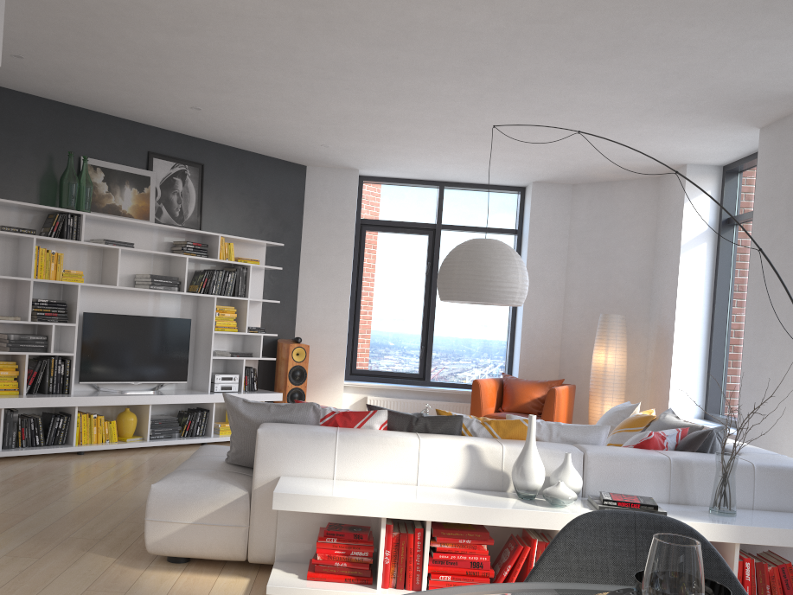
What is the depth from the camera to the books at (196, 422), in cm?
739.7
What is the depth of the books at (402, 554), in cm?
358.9
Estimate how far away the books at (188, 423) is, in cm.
736.9
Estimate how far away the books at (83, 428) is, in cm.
663.0
